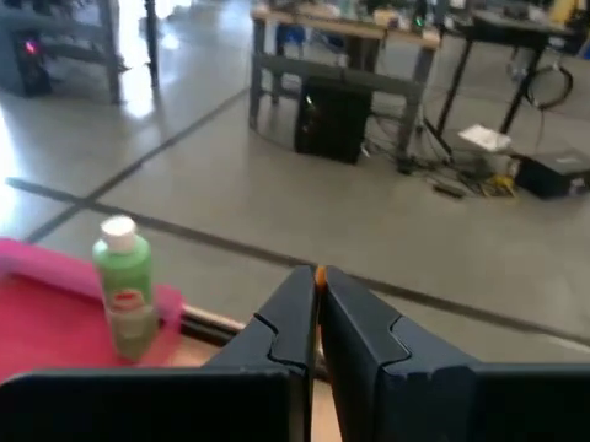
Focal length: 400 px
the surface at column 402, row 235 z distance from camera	2.167 m.
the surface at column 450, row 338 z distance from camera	1.616 m.
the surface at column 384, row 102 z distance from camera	2.946 m.
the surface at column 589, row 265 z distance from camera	2.136 m.
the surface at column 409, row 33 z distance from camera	2.458 m.
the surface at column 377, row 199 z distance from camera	2.436 m.
